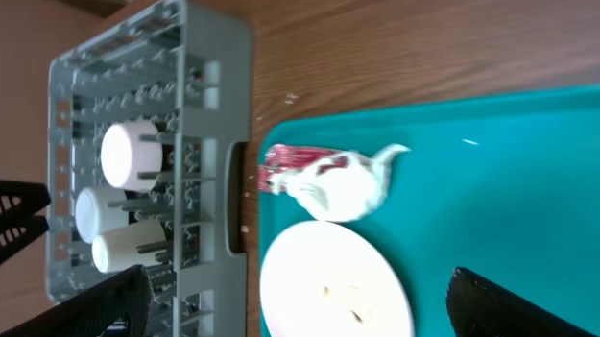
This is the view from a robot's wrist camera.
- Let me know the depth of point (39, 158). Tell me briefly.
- Point (39, 158) is at a depth of 27.5 inches.
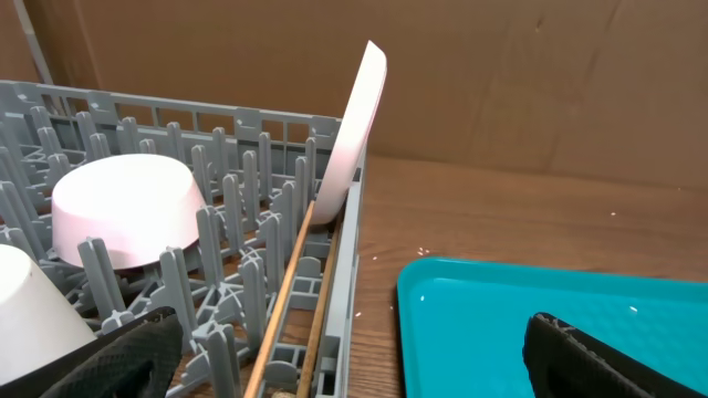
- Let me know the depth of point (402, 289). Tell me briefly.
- Point (402, 289) is at a depth of 12.7 inches.
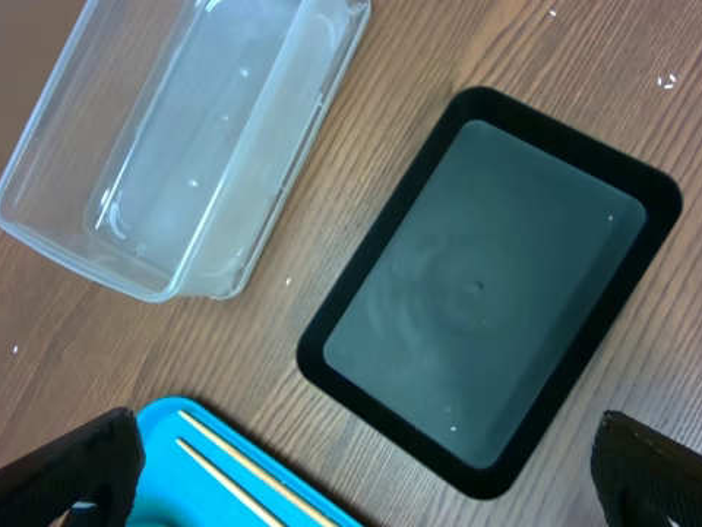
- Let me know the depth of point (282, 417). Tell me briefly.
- Point (282, 417) is at a depth of 16.2 inches.
